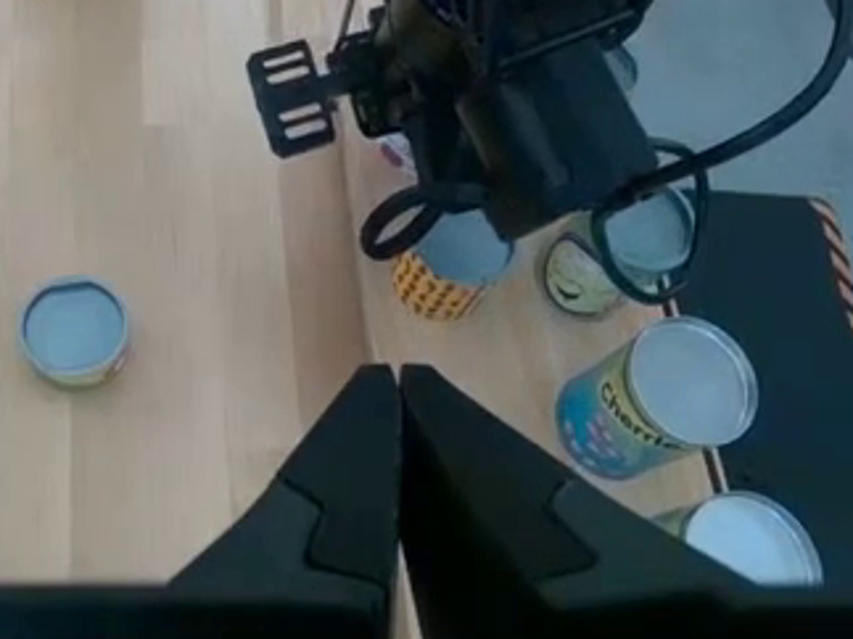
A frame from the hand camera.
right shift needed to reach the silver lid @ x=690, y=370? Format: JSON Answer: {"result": true}
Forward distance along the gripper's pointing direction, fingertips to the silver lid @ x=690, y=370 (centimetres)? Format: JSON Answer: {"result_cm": 29.2}
